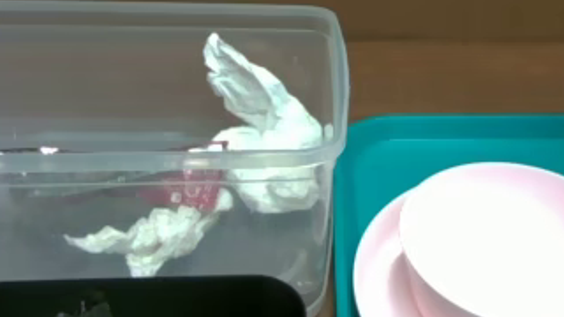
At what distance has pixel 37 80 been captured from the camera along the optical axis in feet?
1.424

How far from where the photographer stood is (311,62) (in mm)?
400

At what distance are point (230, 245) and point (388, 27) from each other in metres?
0.365

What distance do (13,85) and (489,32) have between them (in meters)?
0.450

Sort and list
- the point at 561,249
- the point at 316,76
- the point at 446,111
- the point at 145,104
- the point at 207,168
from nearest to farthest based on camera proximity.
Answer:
the point at 207,168 → the point at 561,249 → the point at 316,76 → the point at 145,104 → the point at 446,111

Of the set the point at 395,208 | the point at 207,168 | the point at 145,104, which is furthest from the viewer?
the point at 145,104

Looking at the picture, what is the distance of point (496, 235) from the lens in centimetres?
30.2

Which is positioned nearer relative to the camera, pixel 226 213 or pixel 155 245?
pixel 226 213

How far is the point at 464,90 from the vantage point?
51.1 centimetres

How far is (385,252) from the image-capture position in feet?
1.023

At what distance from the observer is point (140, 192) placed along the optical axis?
0.300 meters

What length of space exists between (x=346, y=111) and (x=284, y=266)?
93 mm

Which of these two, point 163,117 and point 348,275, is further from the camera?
point 163,117

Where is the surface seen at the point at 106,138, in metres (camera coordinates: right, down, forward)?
(-0.126, -0.016, 0.453)

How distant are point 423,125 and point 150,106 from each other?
0.670 feet

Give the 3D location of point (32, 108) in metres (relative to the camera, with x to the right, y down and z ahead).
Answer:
(-0.175, -0.037, 0.448)

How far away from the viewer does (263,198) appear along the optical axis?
0.931 feet

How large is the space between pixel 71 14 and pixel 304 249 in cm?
23.0

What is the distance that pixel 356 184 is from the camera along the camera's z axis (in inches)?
15.60

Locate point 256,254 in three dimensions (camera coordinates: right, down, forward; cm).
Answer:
(-1.2, 5.1, 32.0)

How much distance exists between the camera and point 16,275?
336mm

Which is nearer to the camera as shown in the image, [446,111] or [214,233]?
[214,233]

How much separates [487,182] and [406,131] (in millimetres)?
134
